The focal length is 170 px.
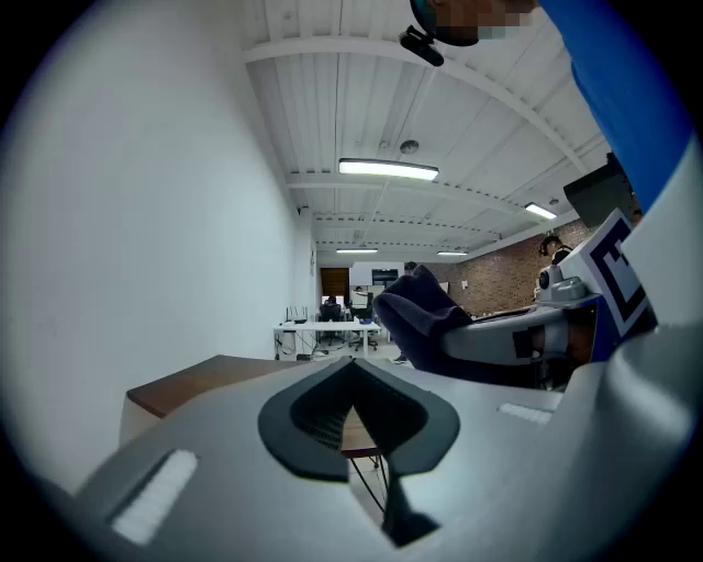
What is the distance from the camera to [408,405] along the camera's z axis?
0.062 meters

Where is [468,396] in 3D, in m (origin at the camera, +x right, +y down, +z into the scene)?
(0.050, 0.051, 0.055)

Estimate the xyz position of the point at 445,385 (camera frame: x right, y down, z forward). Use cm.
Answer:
(4.5, 5.2, 6.6)

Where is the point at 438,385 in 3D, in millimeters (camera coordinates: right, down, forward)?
(42, 52, 68)

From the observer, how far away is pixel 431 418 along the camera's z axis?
0.047 meters

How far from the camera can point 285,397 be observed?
6.1 centimetres

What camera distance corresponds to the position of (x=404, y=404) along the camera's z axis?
63 mm

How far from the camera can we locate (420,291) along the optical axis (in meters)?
0.156

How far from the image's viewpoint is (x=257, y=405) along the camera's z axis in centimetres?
5.3

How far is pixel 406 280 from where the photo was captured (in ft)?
0.545

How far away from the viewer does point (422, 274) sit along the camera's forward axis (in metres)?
0.158

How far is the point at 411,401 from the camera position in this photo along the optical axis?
6.1cm
